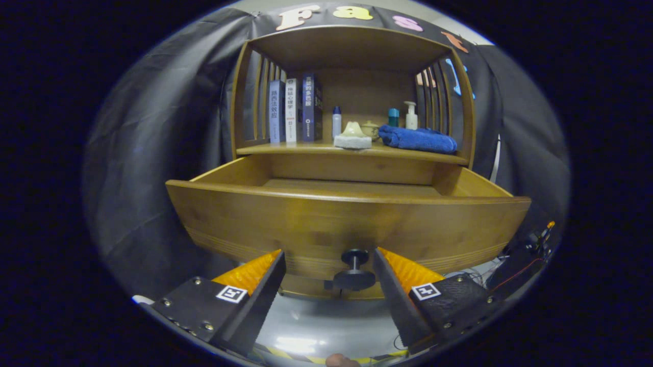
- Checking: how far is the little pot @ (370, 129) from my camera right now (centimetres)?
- Around 50.5cm
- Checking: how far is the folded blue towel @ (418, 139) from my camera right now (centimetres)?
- Around 32.7cm
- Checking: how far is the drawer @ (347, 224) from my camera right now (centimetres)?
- Around 13.7cm
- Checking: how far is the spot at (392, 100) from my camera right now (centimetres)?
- Around 55.0cm
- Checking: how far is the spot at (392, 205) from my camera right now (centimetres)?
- Around 12.6cm
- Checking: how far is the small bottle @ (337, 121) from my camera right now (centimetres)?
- Around 52.3cm
